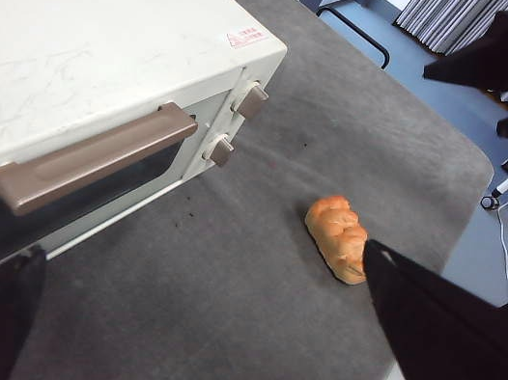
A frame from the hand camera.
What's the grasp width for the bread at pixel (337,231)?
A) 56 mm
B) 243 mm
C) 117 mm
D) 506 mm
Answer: A
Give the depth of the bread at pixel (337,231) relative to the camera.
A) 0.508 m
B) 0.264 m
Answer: A
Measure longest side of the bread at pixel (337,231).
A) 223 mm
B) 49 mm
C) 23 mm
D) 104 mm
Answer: D
